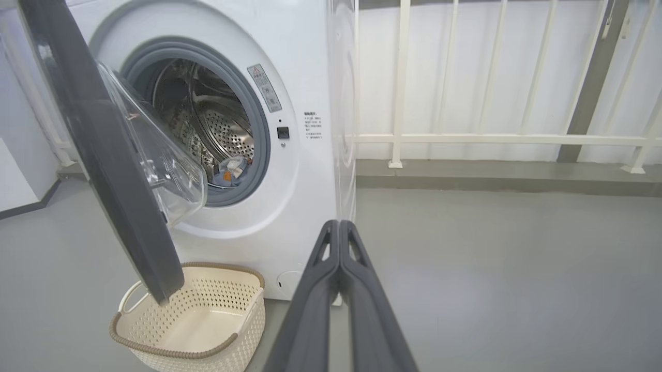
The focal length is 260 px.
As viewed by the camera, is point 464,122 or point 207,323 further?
point 464,122

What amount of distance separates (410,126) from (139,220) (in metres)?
1.169

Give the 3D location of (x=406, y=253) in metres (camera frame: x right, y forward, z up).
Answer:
(0.240, 0.809, -0.221)

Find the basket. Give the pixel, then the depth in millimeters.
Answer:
(207, 294), 643 millimeters

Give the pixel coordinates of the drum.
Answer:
(222, 129)

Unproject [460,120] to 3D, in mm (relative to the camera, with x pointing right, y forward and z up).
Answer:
(610, 1193, 296)

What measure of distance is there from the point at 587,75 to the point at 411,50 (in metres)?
0.761

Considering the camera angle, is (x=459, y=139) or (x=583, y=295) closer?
(x=583, y=295)

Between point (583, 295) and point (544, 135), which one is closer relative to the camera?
point (583, 295)

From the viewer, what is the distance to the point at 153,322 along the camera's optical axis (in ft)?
1.858

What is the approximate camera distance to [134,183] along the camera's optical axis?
0.783 ft

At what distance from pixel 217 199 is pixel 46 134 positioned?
1.632 metres

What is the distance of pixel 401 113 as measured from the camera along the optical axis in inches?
43.54

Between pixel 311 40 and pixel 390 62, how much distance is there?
0.803 metres

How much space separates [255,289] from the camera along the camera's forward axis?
59.7cm

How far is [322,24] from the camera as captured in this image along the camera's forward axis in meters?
0.374

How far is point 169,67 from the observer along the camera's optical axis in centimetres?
51.3

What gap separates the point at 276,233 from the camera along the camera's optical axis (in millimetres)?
550

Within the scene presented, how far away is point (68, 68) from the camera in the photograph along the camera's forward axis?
7.80 inches
